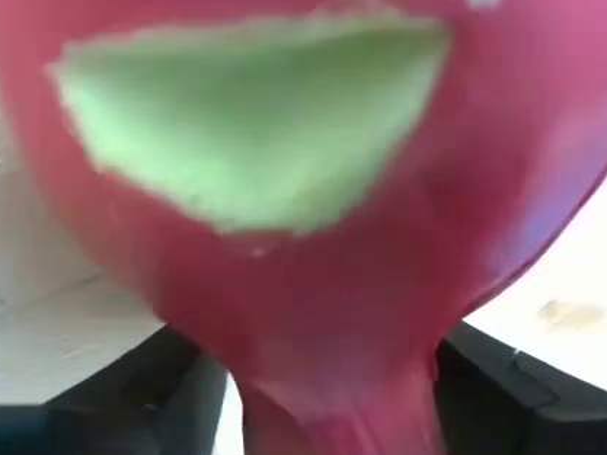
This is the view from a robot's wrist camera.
Operator: I'd like the distance from the camera to the point at (588,220). In cm, please.
Robot: 24.5
Operator: Please compute the straight-line distance between the point at (22,86) and the point at (35,326). In cm, please.
Robot: 4.6
Operator: If I'm looking through this camera, how far away is the point at (121,452) in cm?
Robot: 4.4
Operator: In this picture, how far from the camera is the point at (521,385) in cm?
Robot: 6.5
Operator: Please report the distance between the lens and the point at (35,326). In cm, please.
Robot: 9.0
Operator: Estimate the camera's range to the point at (291,314). In cm, please.
Robot: 7.0
Operator: From the camera, how far is the point at (54,87) in cm?
Robot: 7.3
Operator: Is the camera more than 20cm away from the point at (22,86)?
Robot: No
